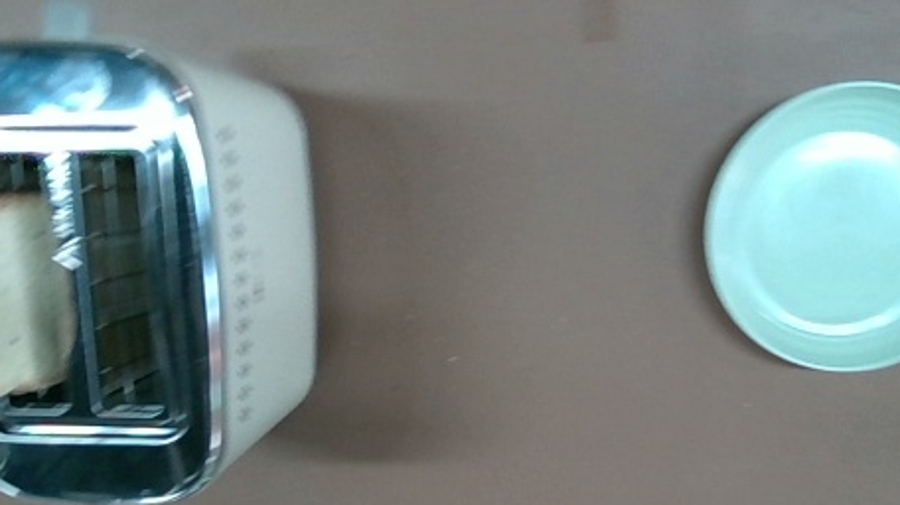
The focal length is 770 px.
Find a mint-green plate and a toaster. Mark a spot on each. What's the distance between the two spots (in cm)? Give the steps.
Mint-green plate: pixel (855, 223), depth ~ 54.0 cm
Toaster: pixel (257, 288), depth ~ 44.7 cm
Gap across the image ~ 39.6 cm
Depth gap = 54.0 - 44.7 = 9.3 cm
Distance = sqrt(gap across the image**2 + depth gap**2) = sqrt(39.6**2 + 9.3**2) = 40.7 cm
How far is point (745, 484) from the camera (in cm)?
58.6
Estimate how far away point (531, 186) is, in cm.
55.2
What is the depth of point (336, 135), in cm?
55.3
